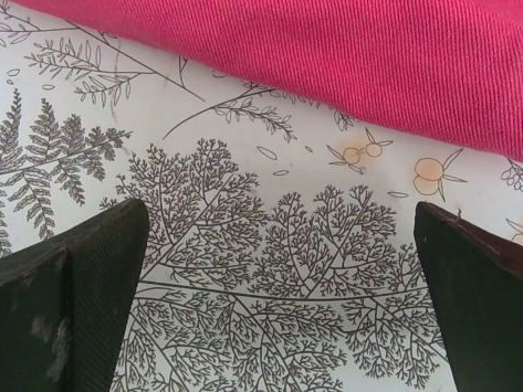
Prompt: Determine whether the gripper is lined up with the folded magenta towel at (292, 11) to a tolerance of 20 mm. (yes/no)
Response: No

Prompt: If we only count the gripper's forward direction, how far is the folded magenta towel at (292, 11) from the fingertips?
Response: About 59 mm

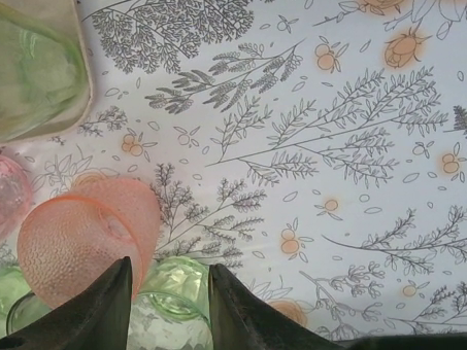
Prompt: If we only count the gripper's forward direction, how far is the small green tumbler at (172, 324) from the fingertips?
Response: About 72 mm

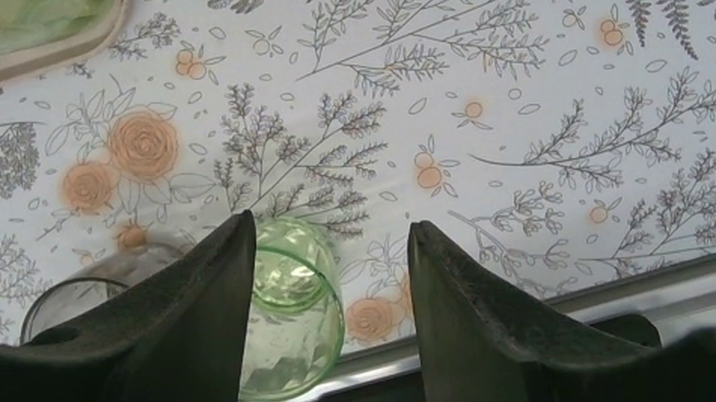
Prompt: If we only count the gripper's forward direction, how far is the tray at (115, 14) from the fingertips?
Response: About 173 mm

